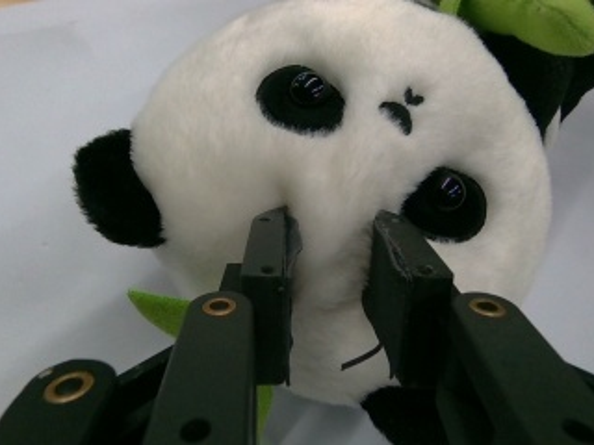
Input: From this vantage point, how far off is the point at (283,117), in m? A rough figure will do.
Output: Roughly 0.12m from the viewpoint.
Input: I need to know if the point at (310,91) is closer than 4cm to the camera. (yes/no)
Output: No
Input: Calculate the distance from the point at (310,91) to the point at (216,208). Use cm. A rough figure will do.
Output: Approximately 4cm.
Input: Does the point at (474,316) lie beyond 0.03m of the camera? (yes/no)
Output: Yes
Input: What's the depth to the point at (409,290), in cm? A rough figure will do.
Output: Maybe 7cm.
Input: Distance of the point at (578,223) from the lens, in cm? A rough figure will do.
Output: About 24cm from the camera.
